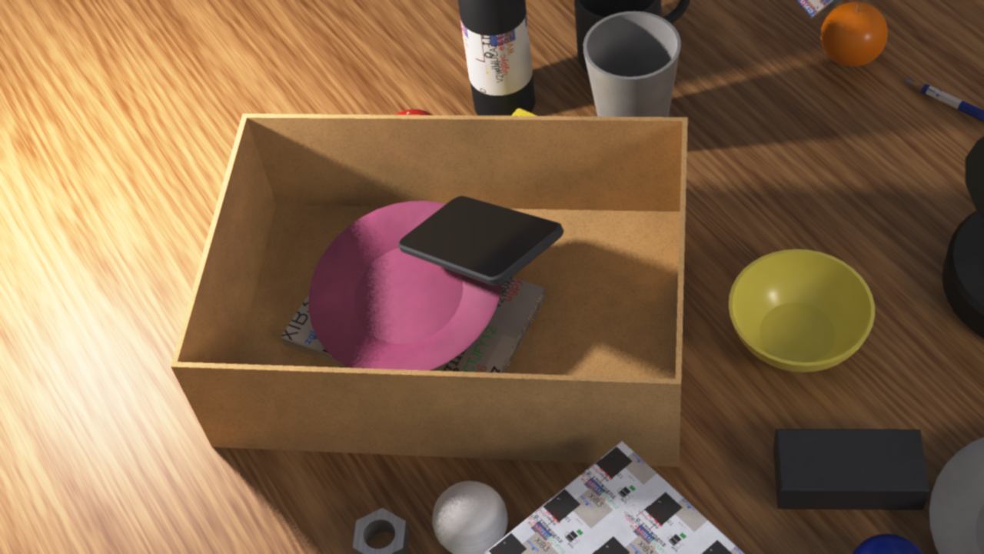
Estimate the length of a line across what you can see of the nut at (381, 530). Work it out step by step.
Real size ≈ 4.1 cm
Edge pixels: (354, 530), (408, 530)
Size in the image = 408 − 354 = 54 px
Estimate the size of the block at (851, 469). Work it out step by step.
Real size ≈ 11.0 cm
Edge pixels: (775, 469), (925, 469)
Size in the image = 925 − 775 = 150 px
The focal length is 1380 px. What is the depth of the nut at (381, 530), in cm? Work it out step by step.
Depth = focal length × real size ÷ size in the image = 1380 × 4.1 ÷ 54 = 104.8 cm
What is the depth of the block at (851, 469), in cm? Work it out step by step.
Depth = focal length × real size ÷ size in the image = 1380 × 11.0 ÷ 150 = 101.2 cm
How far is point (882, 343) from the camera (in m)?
1.126
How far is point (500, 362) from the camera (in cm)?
113.3
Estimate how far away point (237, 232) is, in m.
1.169
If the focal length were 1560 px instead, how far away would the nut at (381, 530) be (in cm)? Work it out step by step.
Depth = focal length × real size ÷ size in the image = 1560 × 4.1 ÷ 54 = 118.4 cm
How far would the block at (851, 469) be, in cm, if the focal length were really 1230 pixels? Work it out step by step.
Depth = focal length × real size ÷ size in the image = 1230 × 11.0 ÷ 150 = 90.2 cm
